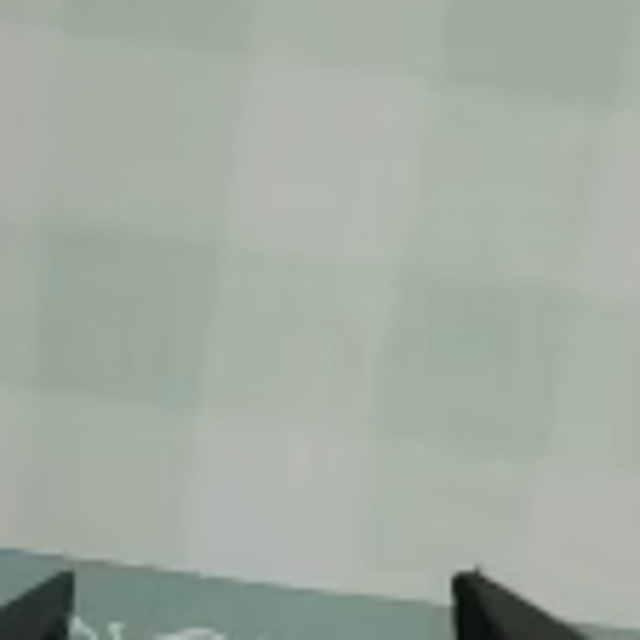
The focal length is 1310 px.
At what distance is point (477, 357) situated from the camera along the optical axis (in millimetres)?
312

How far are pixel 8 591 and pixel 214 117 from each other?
12.9 centimetres

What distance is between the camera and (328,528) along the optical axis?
0.321m

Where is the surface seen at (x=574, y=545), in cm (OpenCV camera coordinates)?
(6.3, 5.6, 32.5)

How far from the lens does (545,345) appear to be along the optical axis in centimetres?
31.2

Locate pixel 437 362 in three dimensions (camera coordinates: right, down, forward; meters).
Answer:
(0.028, 0.010, 0.312)

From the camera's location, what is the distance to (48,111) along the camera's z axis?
0.963 feet

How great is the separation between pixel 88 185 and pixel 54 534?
0.286 ft

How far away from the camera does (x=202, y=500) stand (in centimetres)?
31.8

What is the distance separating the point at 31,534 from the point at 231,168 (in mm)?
103

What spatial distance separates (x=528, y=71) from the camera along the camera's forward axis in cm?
29.6

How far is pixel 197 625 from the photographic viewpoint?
0.324 m

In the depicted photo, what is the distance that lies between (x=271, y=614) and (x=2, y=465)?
7.6 centimetres

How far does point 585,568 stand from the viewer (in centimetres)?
32.7

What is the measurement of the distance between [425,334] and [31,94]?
0.348 ft

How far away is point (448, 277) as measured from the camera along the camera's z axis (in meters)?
0.307

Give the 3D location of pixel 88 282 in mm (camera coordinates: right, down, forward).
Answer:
(-54, -9, 304)

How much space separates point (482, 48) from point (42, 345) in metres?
0.122
